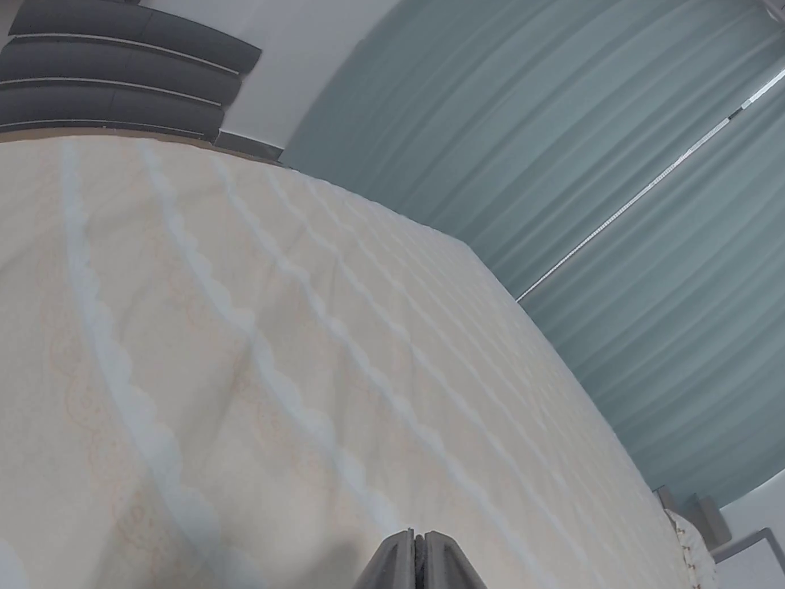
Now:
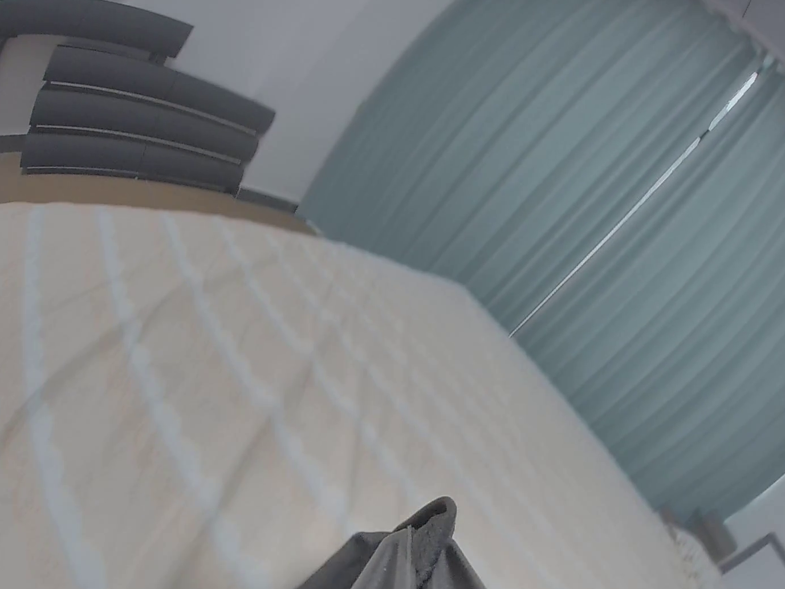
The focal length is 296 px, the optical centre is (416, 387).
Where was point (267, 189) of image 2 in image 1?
[249, 135]
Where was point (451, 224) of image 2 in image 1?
[454, 176]
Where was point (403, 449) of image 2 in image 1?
[408, 488]
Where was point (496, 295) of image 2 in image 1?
[501, 258]
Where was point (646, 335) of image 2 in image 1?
[659, 313]
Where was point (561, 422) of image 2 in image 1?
[574, 405]
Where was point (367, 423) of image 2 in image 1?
[349, 451]
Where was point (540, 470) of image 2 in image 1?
[565, 476]
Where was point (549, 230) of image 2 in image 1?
[564, 189]
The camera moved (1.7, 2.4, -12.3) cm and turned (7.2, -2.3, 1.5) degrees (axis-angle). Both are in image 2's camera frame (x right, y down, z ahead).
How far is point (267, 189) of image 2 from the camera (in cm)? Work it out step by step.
In image 1: (249, 135)
Lens distortion: too large to triangulate
Depth ≈ 153.4 cm
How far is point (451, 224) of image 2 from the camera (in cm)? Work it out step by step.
In image 1: (454, 176)
Lens distortion: too large to triangulate
Depth ≈ 140.3 cm
